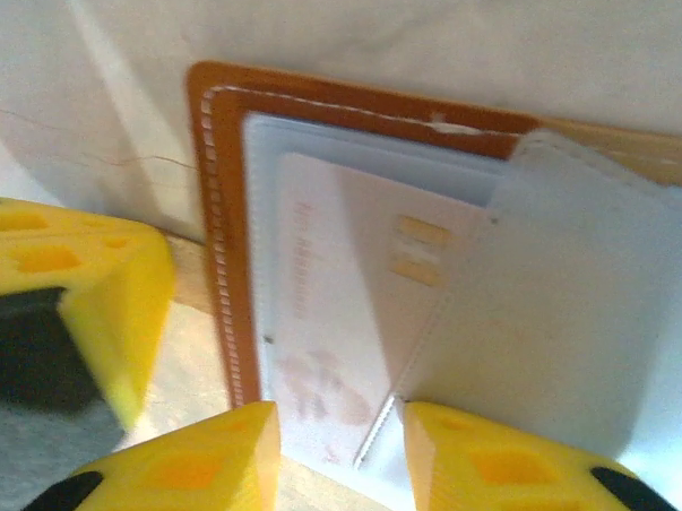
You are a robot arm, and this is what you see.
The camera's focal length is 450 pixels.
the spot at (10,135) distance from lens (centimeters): 11
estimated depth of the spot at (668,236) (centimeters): 6
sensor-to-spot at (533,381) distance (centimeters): 7
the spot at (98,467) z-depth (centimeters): 6
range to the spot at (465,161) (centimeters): 6
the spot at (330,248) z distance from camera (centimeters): 8
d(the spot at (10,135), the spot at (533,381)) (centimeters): 13
